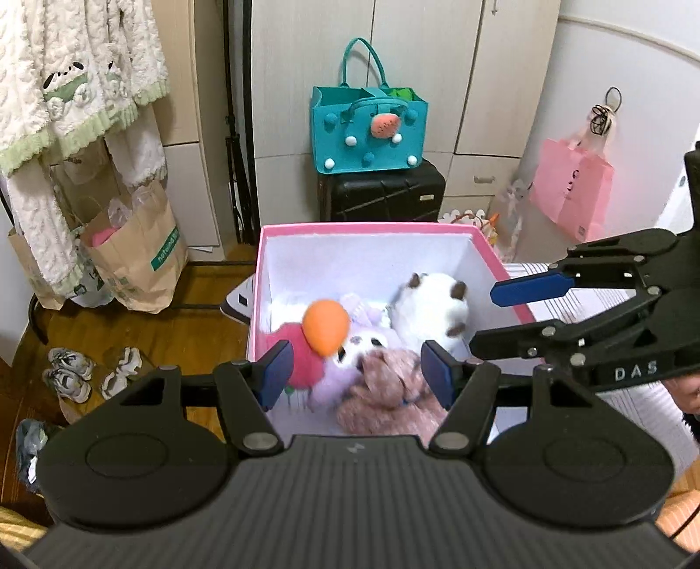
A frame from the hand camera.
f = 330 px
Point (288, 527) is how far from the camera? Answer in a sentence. The camera is separated from point (288, 527) by 3.7 centimetres.
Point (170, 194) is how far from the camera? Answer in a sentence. The camera is separated from point (170, 194) by 103.3 centimetres.
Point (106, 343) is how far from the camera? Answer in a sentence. The camera is separated from point (106, 343) by 93.0 centimetres.
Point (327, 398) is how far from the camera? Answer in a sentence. The camera is separated from point (327, 398) by 25.6 centimetres.
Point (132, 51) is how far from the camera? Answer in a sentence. The camera is separated from point (132, 51) by 54.4 centimetres.
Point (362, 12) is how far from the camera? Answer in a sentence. The camera is separated from point (362, 12) by 68.6 centimetres.
